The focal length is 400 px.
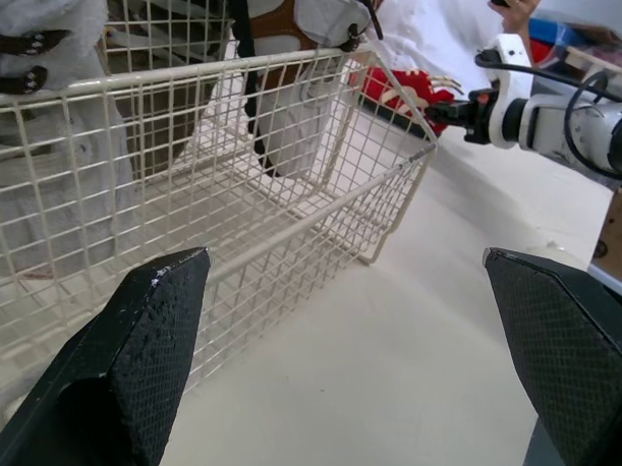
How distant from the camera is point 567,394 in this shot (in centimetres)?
6.8

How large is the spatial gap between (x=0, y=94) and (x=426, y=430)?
9.48 inches

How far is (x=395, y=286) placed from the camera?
31.1cm

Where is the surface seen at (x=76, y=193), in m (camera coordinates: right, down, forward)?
(-0.089, -0.015, 0.152)

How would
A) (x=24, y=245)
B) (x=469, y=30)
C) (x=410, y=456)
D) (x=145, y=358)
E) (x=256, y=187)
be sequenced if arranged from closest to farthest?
1. (x=145, y=358)
2. (x=24, y=245)
3. (x=410, y=456)
4. (x=256, y=187)
5. (x=469, y=30)

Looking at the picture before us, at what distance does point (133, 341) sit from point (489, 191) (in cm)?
48.4

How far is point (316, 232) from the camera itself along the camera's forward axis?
32.4 cm

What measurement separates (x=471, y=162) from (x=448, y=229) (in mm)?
181

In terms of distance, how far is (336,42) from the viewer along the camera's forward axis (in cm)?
21.8

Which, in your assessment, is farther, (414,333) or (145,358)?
(414,333)

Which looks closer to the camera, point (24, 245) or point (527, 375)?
point (527, 375)

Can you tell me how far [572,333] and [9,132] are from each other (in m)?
0.156

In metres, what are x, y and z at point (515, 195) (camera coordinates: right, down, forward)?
(0.251, -0.046, 0.488)

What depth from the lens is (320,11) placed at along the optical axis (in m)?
0.199

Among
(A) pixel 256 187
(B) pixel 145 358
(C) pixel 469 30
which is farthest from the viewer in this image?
(C) pixel 469 30

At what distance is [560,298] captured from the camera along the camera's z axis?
0.070 meters

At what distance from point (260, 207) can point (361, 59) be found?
141 millimetres

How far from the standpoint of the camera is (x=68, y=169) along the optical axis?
0.144 meters

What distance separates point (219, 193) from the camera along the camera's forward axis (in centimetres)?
33.5

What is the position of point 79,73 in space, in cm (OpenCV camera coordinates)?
(-7.2, -5.0, 12.5)

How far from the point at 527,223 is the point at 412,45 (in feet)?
2.096

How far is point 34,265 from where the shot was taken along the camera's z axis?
16.4 cm

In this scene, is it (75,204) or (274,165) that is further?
(274,165)
